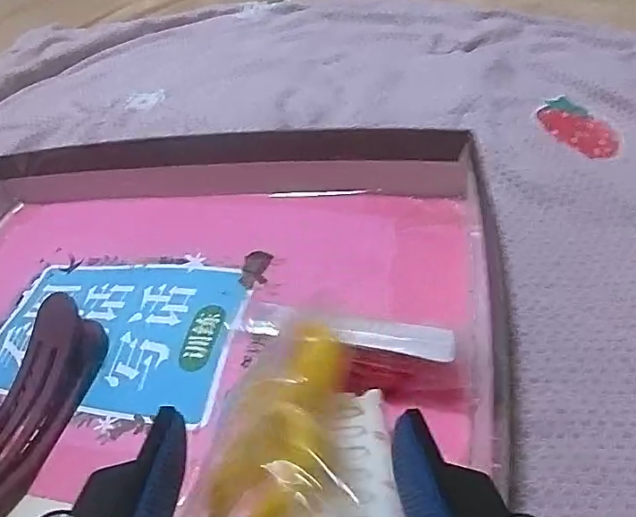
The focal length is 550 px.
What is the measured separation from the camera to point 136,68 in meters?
0.460

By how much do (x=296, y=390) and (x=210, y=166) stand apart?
0.177 meters

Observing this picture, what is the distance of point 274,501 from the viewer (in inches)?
5.16

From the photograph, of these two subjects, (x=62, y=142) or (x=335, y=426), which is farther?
(x=62, y=142)

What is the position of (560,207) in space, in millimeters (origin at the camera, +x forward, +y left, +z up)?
(251, -119, 26)

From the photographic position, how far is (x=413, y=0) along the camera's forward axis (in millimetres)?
524

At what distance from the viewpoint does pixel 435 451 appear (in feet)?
0.330

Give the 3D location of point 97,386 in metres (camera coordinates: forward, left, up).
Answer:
(0.207, 0.090, -0.052)

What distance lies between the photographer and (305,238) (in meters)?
0.264

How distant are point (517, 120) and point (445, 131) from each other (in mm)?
86

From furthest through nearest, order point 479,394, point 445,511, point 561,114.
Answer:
point 561,114, point 479,394, point 445,511

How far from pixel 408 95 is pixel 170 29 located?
0.310 m

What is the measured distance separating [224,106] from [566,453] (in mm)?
311

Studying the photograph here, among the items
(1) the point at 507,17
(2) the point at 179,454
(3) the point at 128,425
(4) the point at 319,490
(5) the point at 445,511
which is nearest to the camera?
(5) the point at 445,511

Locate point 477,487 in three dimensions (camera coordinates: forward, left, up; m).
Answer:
(0.089, -0.029, -0.040)

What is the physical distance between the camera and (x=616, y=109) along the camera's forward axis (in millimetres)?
320

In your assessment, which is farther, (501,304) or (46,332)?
(46,332)

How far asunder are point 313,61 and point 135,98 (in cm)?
14.5

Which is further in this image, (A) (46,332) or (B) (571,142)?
(B) (571,142)

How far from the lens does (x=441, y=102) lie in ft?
1.124

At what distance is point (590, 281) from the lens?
0.699ft

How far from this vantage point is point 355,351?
0.592 feet

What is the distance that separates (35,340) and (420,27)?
0.407m
